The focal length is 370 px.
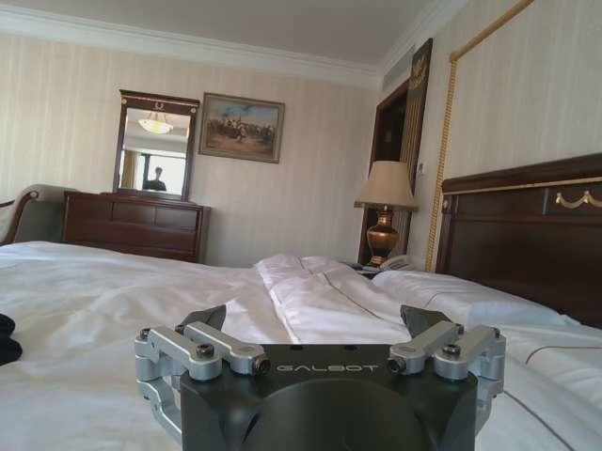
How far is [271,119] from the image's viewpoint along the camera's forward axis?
12.010 feet

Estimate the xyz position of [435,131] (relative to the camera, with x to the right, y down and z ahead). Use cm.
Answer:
(91.4, -63.1, 237.5)

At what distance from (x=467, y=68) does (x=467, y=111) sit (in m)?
0.274

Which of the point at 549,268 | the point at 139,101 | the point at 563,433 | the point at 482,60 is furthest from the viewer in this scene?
the point at 139,101

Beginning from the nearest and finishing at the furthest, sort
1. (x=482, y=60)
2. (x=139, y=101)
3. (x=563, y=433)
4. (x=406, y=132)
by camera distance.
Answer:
(x=563, y=433) → (x=482, y=60) → (x=406, y=132) → (x=139, y=101)

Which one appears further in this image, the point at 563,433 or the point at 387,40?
the point at 387,40

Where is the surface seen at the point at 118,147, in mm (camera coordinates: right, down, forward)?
(-1678, -763, 3477)

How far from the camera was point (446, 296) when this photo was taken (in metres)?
1.282

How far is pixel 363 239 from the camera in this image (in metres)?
3.692

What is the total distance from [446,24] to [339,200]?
1.823 m

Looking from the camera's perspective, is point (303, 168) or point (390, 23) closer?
point (390, 23)

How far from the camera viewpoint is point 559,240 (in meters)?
1.261

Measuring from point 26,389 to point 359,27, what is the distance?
3277 millimetres

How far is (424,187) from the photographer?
243.5 cm

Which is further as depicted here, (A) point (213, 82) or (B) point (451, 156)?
(A) point (213, 82)

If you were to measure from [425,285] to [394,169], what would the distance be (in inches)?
44.77

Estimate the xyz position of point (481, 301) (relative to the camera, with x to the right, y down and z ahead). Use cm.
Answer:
(61.7, 24.2, 121.0)

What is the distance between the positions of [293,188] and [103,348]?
10.353 ft

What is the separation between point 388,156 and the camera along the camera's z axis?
3.615 metres

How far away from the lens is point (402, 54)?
3167 millimetres

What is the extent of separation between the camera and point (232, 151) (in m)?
3.638

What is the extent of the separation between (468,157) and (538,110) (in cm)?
48.8

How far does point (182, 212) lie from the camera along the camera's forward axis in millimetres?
3159
